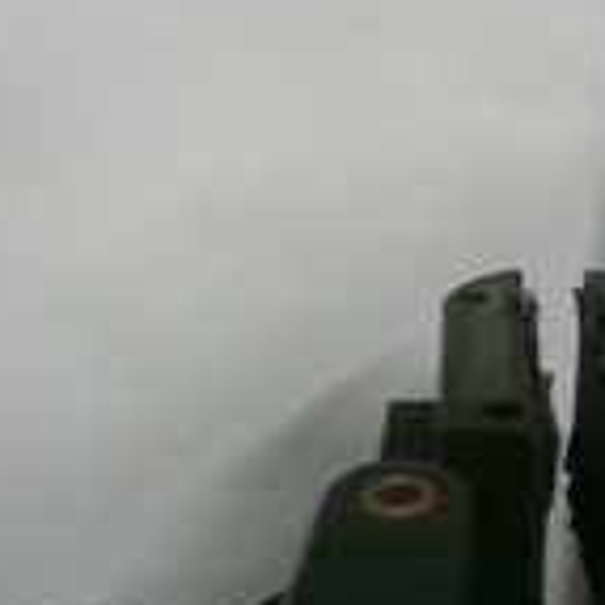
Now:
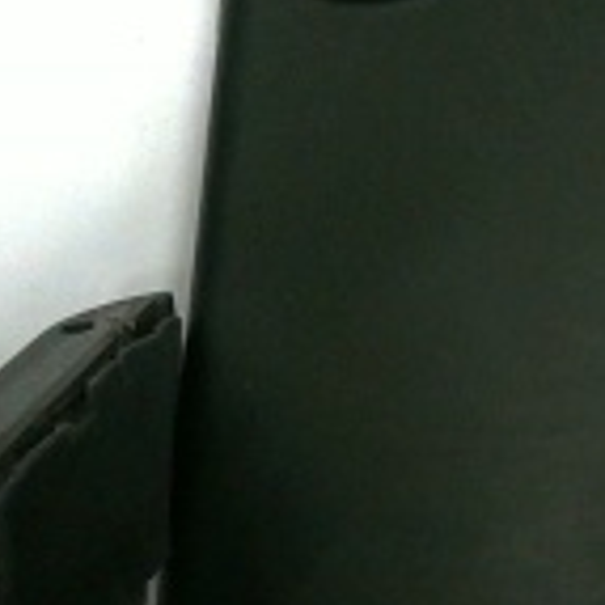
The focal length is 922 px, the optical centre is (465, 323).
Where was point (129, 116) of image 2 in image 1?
[560, 128]
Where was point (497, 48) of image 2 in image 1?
out of view
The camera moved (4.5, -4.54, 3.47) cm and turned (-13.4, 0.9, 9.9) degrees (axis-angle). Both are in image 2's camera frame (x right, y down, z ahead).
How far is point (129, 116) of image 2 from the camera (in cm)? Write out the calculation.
In image 1: (560, 128)
Lens distortion: small
Without the rotation = (560, 128) rotated by (13.4, -0.9, -9.9) degrees = (495, -126)
Parallax in x = 495 - 129 = 366 px
Pixels from centre = 495 - 465 = 30 px
Depth = (focal length * move right - pixels from centre * move ahead) / parallax = (922 * 4.5 - 30 * 3.47) / 366 = (4149 - 104.1) / 366 = 4044.9 / 366 = 11.1 cm
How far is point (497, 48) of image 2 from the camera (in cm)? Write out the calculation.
In image 1: out of view, so can't triangulate
Depth by eye: about 9.3 cm
